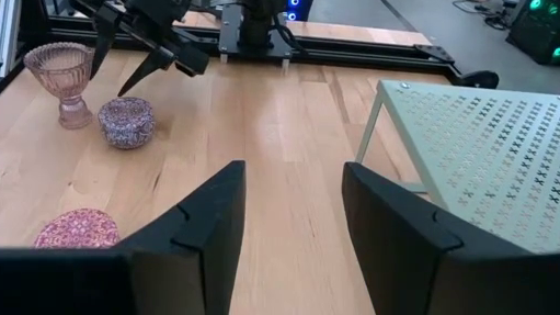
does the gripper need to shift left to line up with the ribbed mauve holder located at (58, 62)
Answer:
Yes
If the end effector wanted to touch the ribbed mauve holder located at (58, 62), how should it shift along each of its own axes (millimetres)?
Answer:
Measured from the fingertips in the gripper frame, the ribbed mauve holder located at (58, 62) lies 253 millimeters left, 30 millimeters down and 314 millimeters forward.
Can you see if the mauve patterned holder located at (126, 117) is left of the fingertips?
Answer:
Yes
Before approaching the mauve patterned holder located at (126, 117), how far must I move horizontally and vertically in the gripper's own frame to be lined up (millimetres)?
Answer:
It's 170 millimeters left and 89 millimeters down in the gripper's frame.
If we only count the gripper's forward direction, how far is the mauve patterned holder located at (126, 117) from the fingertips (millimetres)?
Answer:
Looks like 285 millimeters.
